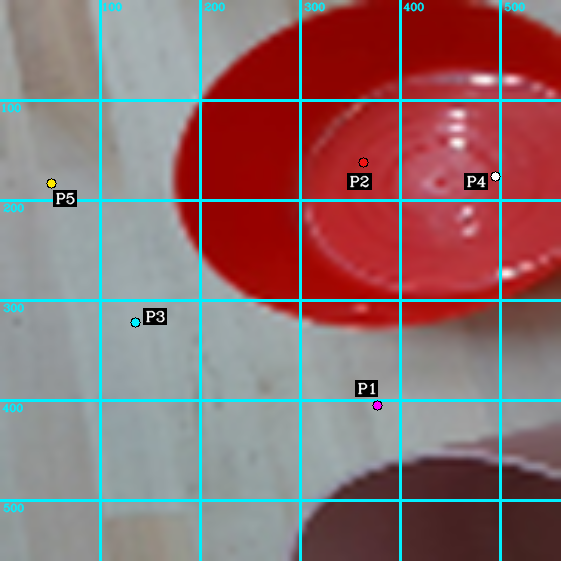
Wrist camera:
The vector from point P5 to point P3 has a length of 2.9 inches.
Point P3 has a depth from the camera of 15.4 inches.
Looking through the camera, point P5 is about 16.0 inches away.
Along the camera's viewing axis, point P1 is 13.8 inches out.
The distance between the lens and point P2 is 13.9 inches.
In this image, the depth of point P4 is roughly 13.4 inches.
